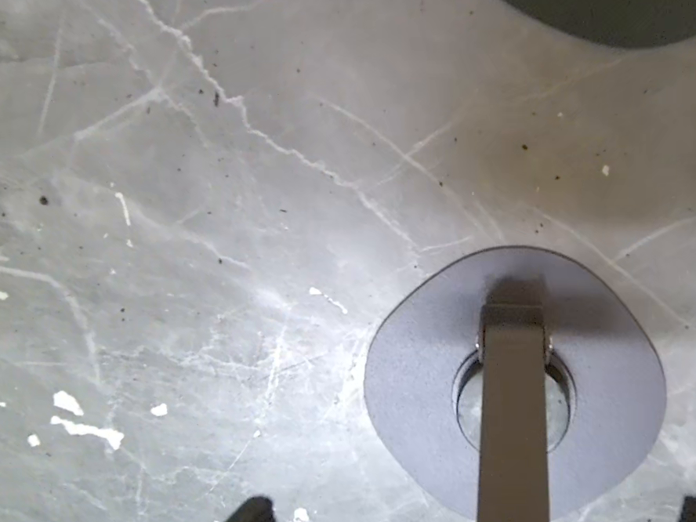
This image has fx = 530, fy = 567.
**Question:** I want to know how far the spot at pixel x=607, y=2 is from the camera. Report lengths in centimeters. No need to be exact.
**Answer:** 11 cm.

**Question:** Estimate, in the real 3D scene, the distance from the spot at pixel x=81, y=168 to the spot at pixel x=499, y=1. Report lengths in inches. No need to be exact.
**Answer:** 5 in.

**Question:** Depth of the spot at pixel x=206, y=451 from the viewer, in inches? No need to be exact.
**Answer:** 7 in.

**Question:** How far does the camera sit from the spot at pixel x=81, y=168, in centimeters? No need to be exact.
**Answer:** 16 cm.

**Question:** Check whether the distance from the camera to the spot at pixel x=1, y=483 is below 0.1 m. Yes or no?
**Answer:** No.

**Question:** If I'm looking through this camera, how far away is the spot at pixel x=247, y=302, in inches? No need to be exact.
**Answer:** 7 in.

